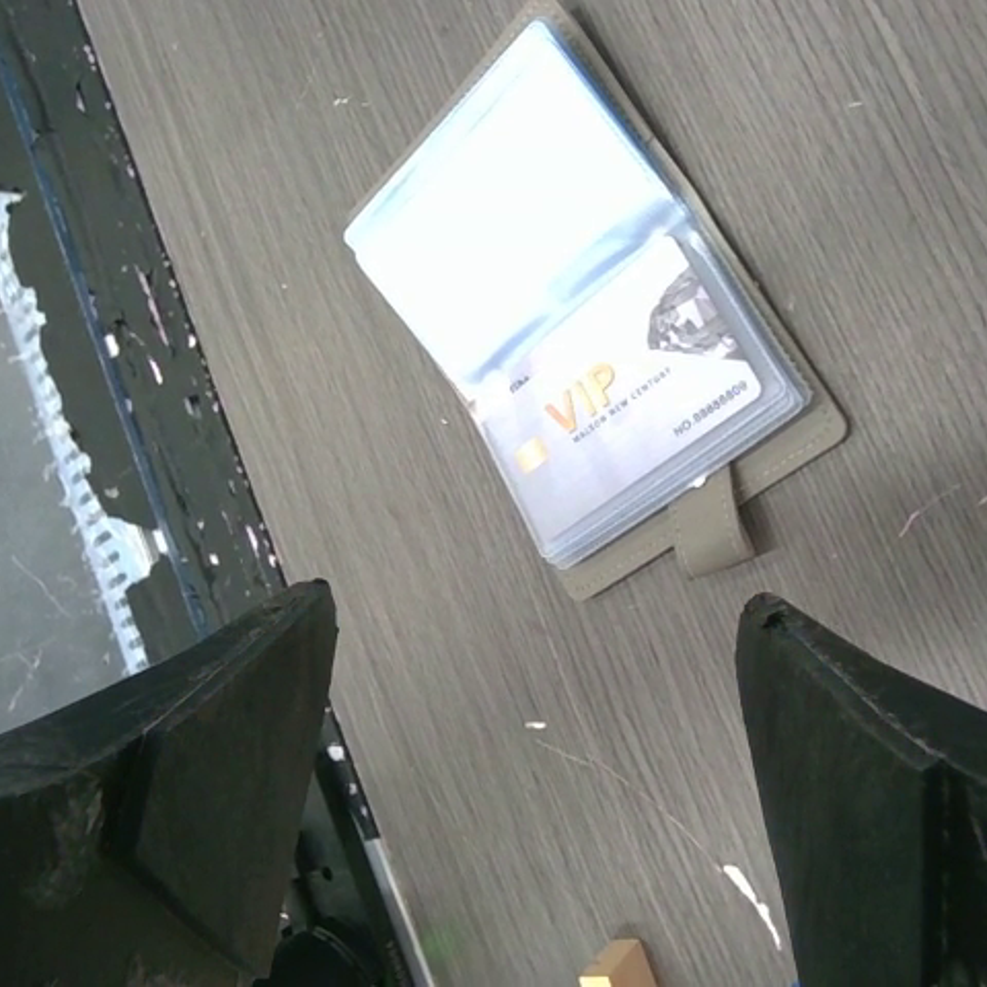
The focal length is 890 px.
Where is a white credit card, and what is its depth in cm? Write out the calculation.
Pixel: (634, 379)
Edges: (563, 322), (661, 466)
Size in the image = √((661 - 563)² + (466 - 322)²) = 174 px
True size ≈ 5.4 cm
Distance = focal length × true size / size in the image = 890 × 5.4 / 174 = 27.6 cm
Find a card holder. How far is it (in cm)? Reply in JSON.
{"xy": [696, 525], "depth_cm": 25.6}
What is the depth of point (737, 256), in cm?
25.0
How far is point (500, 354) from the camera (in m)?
0.284
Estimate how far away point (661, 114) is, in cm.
25.7
